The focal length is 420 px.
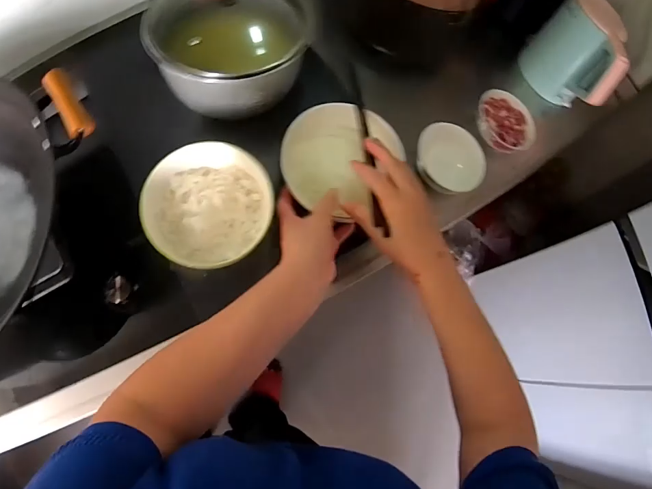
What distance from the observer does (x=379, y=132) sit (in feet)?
1.68

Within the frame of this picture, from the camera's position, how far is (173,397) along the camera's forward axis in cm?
32.7

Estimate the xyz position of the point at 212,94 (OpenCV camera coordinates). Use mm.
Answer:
(-135, -189, 489)

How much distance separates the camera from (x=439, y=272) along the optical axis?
17.49 inches

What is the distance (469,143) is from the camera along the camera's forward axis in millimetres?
623

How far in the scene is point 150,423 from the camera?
31.1 cm

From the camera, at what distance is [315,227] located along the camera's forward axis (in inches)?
17.99

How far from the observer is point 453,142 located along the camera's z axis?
24.46 inches

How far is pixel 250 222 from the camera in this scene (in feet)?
1.60

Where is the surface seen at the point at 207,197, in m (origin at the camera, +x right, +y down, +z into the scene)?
(-0.141, -0.057, 0.486)

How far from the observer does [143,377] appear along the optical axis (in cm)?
33.1
